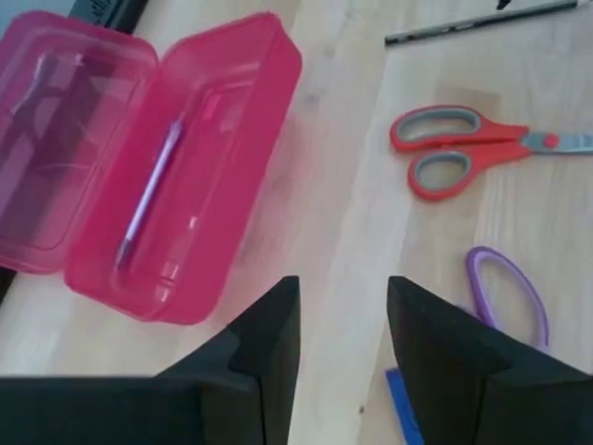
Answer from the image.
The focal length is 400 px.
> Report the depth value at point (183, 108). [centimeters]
35.2
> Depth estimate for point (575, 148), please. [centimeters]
28.1
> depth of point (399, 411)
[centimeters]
24.8
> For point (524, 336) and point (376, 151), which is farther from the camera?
point (376, 151)
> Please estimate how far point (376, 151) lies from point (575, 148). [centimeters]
14.3
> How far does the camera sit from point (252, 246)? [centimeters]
30.7
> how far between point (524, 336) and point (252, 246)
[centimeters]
19.7
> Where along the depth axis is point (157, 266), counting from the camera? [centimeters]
31.0
